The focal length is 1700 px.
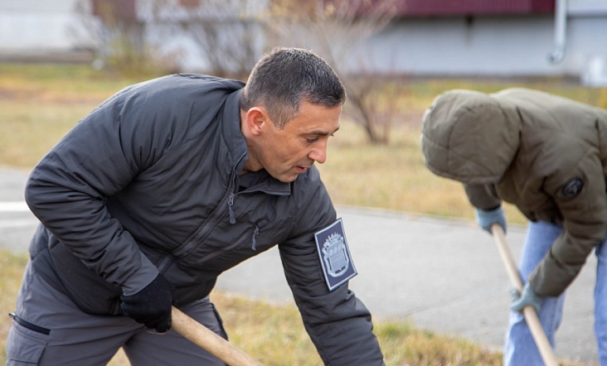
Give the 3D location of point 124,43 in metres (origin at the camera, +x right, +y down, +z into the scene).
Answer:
(-4.37, -3.42, 41.67)

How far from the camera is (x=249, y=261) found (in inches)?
501

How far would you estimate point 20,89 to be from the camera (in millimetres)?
39445

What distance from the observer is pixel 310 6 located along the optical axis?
76.6ft

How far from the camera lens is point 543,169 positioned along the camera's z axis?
654cm

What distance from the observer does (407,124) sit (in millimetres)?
26565

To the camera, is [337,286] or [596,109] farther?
[596,109]

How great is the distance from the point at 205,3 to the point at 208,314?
2992 centimetres

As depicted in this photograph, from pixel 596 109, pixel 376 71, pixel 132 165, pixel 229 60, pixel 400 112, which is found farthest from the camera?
pixel 229 60

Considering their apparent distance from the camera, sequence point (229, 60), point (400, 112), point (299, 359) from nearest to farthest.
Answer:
point (299, 359), point (400, 112), point (229, 60)

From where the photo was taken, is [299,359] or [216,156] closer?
[216,156]

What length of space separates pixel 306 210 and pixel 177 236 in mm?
420

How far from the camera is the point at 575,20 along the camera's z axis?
39.4 meters

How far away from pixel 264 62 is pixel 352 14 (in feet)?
63.1

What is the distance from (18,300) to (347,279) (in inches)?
43.2

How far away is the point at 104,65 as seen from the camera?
46212mm

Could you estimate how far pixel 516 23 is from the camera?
41.1 metres

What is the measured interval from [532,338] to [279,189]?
2.72 metres

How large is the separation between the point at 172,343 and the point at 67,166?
1206 millimetres

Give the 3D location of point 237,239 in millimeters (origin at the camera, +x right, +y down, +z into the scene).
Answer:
(-204, 176, 5273)

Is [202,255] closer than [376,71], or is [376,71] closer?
[202,255]

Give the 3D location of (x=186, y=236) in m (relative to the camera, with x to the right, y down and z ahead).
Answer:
(-0.36, 0.16, 5.24)

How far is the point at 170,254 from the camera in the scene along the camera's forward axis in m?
5.38
